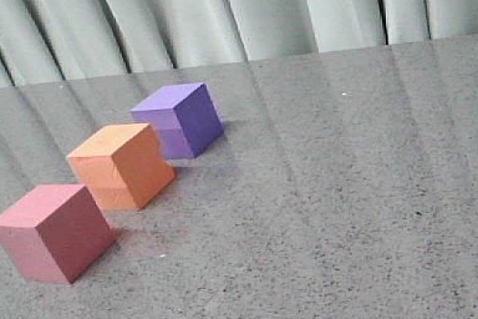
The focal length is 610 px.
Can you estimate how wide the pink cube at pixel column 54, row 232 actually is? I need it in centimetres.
8.1 cm
